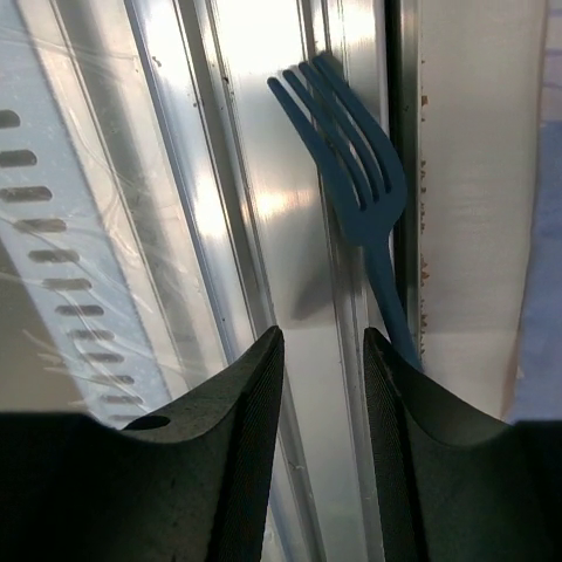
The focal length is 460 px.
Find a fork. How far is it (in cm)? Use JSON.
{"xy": [365, 187], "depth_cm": 12.2}
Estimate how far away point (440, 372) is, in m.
0.162
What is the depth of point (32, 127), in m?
0.128
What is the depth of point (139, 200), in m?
0.137
